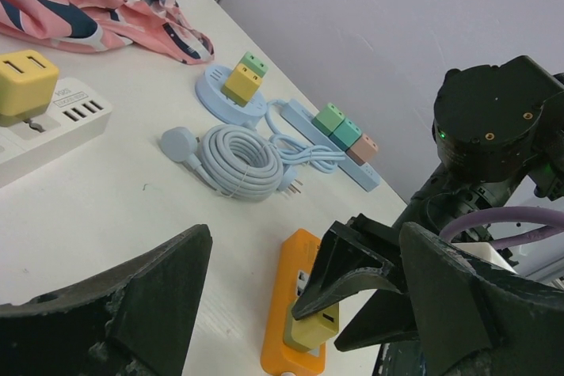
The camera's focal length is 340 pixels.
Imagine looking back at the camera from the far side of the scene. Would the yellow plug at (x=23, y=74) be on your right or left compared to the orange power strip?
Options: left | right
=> right
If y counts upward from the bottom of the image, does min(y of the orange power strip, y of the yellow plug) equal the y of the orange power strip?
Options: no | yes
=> yes
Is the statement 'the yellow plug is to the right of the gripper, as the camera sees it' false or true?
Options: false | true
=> false
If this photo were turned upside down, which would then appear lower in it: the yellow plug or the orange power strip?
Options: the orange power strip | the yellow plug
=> the yellow plug
